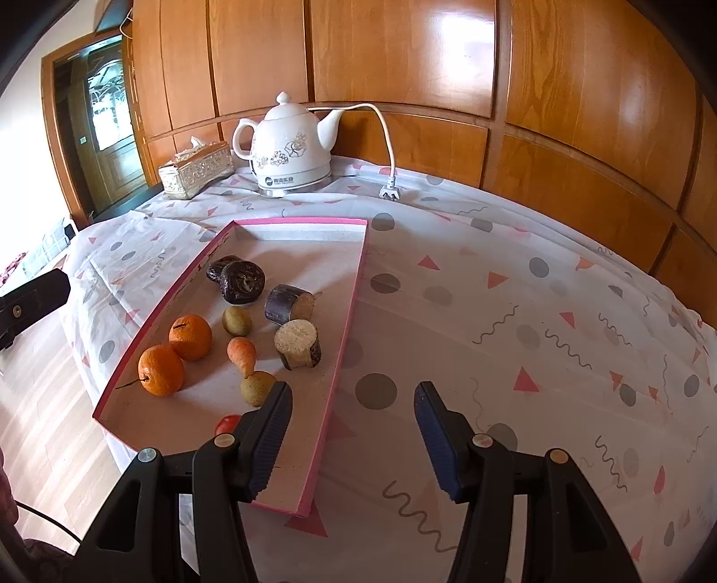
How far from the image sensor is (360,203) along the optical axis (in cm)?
36.1

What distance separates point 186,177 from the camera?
496mm

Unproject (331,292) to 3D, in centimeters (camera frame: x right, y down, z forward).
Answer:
(-2.0, -1.9, 26.6)

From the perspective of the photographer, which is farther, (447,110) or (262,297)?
(447,110)

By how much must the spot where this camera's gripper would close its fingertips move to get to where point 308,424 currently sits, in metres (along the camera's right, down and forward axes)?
(-0.031, 0.039, 0.046)

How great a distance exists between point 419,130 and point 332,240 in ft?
0.949

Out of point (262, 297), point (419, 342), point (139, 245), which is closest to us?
point (419, 342)

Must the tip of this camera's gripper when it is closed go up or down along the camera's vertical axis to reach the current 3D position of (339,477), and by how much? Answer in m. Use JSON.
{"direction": "down", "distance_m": 0.067}

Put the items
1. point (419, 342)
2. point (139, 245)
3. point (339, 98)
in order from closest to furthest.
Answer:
point (419, 342), point (139, 245), point (339, 98)

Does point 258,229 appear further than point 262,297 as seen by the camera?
Yes

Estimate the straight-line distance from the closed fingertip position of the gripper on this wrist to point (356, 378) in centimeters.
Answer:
7.5

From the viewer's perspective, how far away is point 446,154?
16.25 inches

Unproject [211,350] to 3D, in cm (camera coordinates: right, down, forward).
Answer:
(-12.3, 3.4, 21.8)

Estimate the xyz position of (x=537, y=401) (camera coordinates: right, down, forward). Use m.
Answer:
(0.155, 0.074, 0.183)

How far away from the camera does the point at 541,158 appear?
1.044 ft

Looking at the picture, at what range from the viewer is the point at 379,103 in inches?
16.10

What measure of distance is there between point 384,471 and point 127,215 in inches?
31.54

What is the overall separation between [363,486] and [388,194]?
0.389 metres

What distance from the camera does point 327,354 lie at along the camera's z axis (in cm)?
21.6

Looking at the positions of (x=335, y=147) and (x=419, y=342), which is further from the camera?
(x=335, y=147)

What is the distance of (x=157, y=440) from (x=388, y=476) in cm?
17.4

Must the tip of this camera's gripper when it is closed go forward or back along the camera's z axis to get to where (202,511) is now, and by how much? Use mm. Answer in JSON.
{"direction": "back", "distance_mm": 85}

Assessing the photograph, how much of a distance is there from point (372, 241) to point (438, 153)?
255 millimetres

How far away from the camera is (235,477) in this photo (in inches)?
2.41

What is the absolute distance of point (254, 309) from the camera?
0.829ft

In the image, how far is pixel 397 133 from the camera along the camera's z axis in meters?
0.433

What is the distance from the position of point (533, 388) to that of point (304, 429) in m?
0.189
